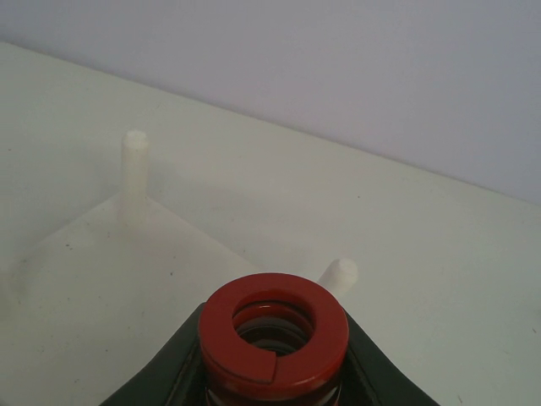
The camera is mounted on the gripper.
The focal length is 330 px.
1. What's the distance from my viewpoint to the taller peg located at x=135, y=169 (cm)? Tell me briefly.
Roughly 20.3 centimetres from the viewpoint.
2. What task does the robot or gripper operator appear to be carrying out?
Apparently placing a coil-like part onto a peg
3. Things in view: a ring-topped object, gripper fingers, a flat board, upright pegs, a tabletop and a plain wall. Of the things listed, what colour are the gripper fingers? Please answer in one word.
Black
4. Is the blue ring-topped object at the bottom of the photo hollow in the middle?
The ring-topped object is hollow in the middle, but it is red rather than blue.
